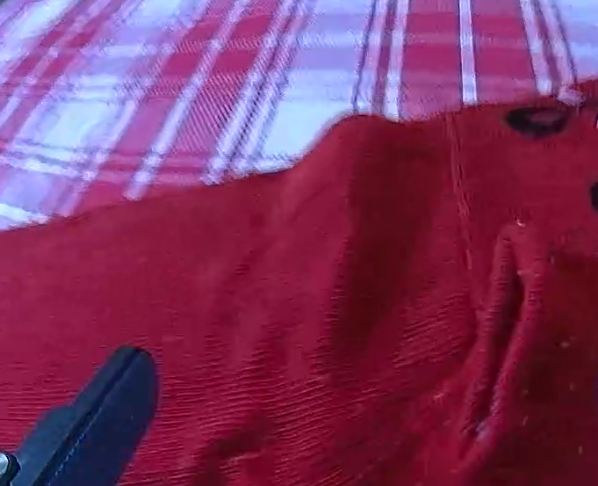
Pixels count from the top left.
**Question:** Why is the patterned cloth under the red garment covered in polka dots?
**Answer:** The patterned cloth has a plaid design, not polka dots.

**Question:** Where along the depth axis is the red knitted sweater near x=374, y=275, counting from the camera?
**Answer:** 18.3 cm.

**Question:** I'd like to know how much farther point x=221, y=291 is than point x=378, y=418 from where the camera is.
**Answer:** 4.8 cm.

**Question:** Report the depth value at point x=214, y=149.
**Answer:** 26.0 cm.

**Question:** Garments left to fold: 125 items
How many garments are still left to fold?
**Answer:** 125 items

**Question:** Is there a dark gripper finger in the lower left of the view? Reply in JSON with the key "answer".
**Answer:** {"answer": "yes"}

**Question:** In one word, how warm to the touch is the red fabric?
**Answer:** Unknown

